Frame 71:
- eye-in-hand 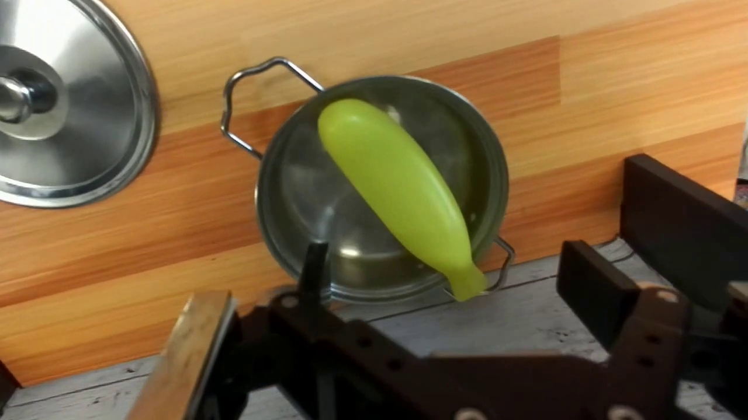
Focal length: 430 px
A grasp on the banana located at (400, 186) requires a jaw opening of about 1.2 inches.
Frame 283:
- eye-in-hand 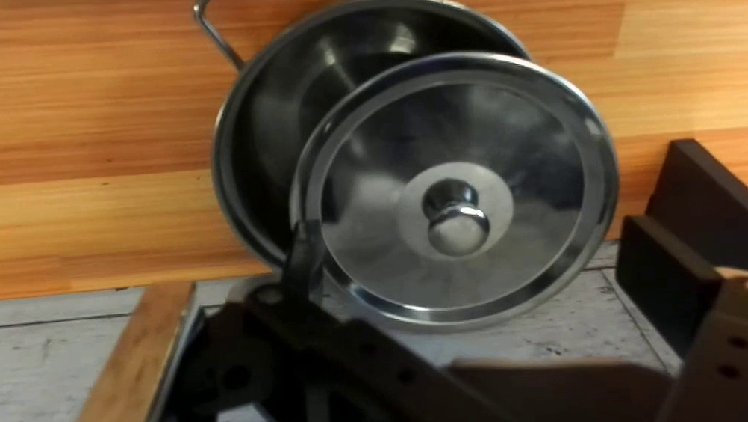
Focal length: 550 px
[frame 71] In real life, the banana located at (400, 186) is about 4.0 inches long.
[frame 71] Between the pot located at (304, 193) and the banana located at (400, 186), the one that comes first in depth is the banana.
